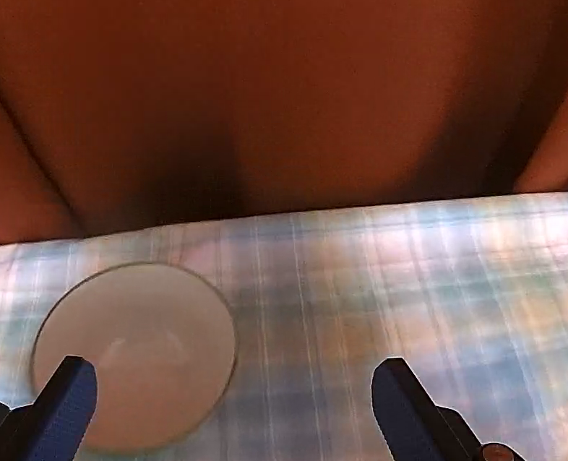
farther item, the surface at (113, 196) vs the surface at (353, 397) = surface at (113, 196)
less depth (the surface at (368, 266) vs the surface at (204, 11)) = surface at (204, 11)
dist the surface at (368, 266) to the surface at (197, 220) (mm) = 156
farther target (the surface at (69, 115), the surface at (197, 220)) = surface at (197, 220)
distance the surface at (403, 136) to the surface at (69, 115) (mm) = 262
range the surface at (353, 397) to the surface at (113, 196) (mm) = 248
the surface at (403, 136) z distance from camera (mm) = 361
